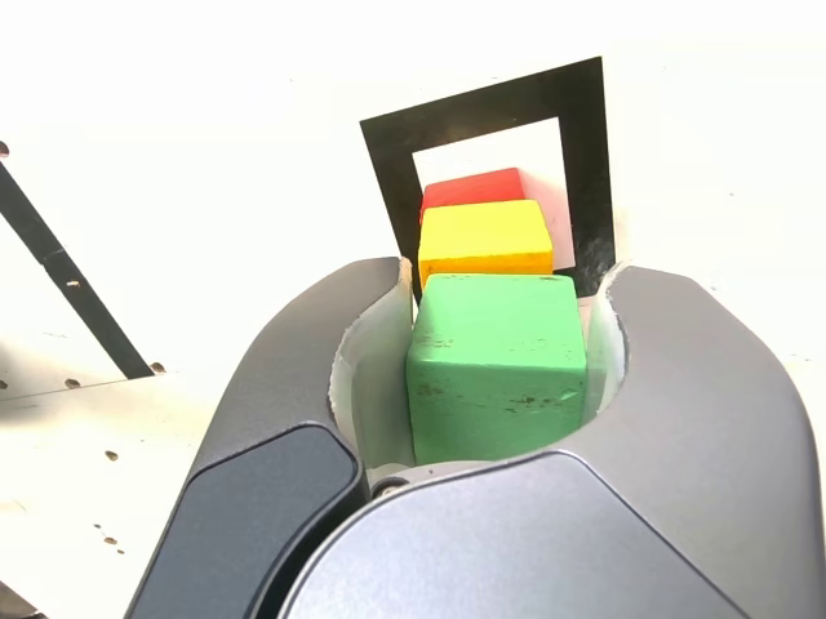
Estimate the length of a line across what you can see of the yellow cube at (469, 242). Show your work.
Real span ≈ 3.9 cm
Edge pixels: (420, 248), (547, 234)
Apparent span = √((547 - 420)² + (248 - 234)²) = 128 px
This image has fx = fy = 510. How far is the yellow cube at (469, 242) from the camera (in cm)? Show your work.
Depth = focal length × real span / apparent span = 510 × 3.9 / 128 = 15.5 cm
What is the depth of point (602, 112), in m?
0.20
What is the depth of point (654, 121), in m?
0.20
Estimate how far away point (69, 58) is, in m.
0.21
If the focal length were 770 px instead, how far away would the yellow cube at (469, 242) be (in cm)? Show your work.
Depth = focal length × real span / apparent span = 770 × 3.9 / 128 = 23.5 cm
